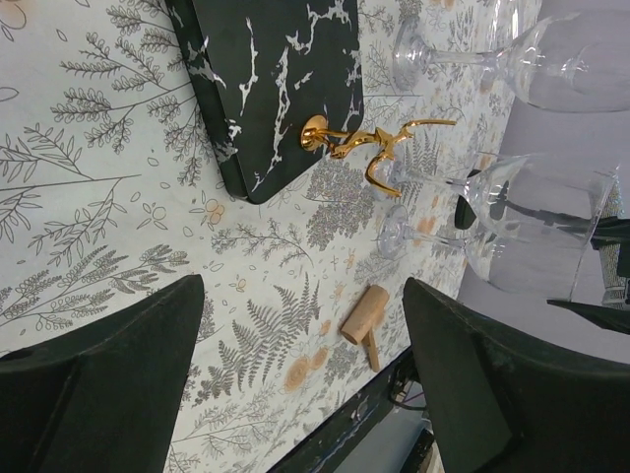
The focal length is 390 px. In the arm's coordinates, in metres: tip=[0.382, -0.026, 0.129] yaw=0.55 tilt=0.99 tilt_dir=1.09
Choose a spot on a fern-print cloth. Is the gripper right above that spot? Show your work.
Fern-print cloth: at (116, 207)
Spot straight below the gripper: (144, 220)
Error right in the picture ~ -0.014 m
Error up in the picture ~ 0.012 m
Picture right, in the arm's axes = (cos(yaw), sin(yaw)) = (cos(0.55), sin(0.55)) = (0.853, 0.523)
Picture up, in the arm's axes = (-sin(yaw), cos(yaw)) = (-0.523, 0.853)
Move = error right * picture right + error up * picture up = -0.014 * (0.853, 0.523) + 0.012 * (-0.523, 0.853) = (-0.018, 0.003) m
New position = tip + move = (0.382, -0.026) + (-0.018, 0.003) = (0.364, -0.023) m
Distance to move = sqrt((-0.018)**2 + 0.003**2) = 0.018 m
Lined up (within 0.02 m)? 0.018 < 0.02, so yes
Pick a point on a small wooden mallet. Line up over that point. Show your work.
Small wooden mallet: at (357, 329)
Spot straight below the gripper: (144, 220)
Error right in the picture ~ 0.220 m
Error up in the picture ~ -0.198 m
Picture right, in the arm's axes = (cos(yaw), sin(yaw)) = (cos(0.55), sin(0.55)) = (0.853, 0.523)
Picture up, in the arm's axes = (-sin(yaw), cos(yaw)) = (-0.523, 0.853)
Move = error right * picture right + error up * picture up = 0.220 * (0.853, 0.523) + (-0.198) * (-0.523, 0.853) = (0.291, -0.054) m
New position = tip + move = (0.382, -0.026) + (0.291, -0.054) = (0.673, -0.080) m
Distance to move = sqrt(0.291**2 + (-0.054)**2) = 0.296 m
Already lined up (within 0.02 m)? 0.296 >= 0.02, so no
